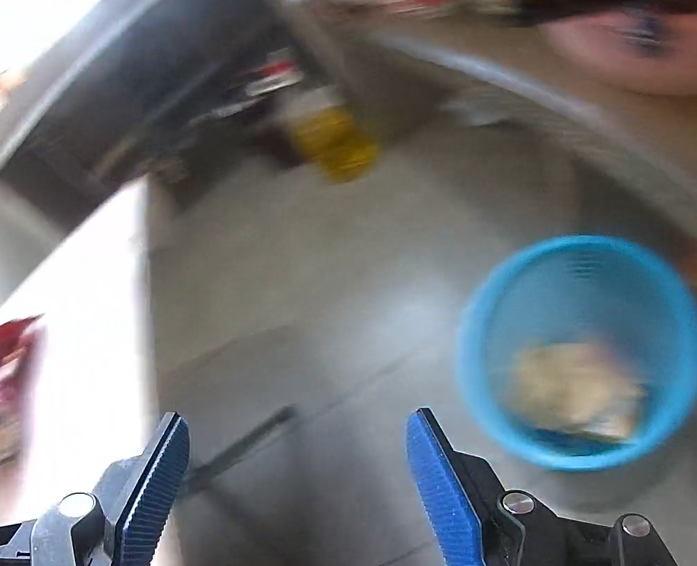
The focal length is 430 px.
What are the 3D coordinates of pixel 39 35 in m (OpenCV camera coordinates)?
(-1.057, -0.925, 1.040)

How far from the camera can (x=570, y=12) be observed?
8.46 inches

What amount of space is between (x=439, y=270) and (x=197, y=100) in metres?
1.007

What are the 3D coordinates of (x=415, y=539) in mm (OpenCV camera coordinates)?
(99, 344, 502)

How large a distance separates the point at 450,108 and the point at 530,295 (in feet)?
2.345

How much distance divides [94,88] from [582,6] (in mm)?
1202

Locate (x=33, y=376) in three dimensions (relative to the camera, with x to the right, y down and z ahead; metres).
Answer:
(-0.318, 0.091, 0.341)

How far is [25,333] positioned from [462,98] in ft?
3.295

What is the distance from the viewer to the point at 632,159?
0.268 m

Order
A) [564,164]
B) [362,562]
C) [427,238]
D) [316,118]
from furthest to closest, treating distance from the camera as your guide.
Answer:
[316,118], [427,238], [362,562], [564,164]

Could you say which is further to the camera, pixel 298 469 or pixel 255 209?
pixel 255 209

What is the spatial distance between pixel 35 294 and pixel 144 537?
1.976ft

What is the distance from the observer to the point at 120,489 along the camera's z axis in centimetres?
7.4

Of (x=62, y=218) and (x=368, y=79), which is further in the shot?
(x=62, y=218)

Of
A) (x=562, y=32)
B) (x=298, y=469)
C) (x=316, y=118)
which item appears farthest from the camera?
(x=316, y=118)

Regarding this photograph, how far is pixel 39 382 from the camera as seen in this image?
1.066ft

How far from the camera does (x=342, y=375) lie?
0.722m

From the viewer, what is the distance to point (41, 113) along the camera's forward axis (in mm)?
849

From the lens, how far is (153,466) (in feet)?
0.275

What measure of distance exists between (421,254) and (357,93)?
0.414 meters

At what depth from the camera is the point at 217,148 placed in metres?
1.415

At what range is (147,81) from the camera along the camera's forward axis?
3.793ft

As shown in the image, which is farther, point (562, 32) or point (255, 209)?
point (255, 209)
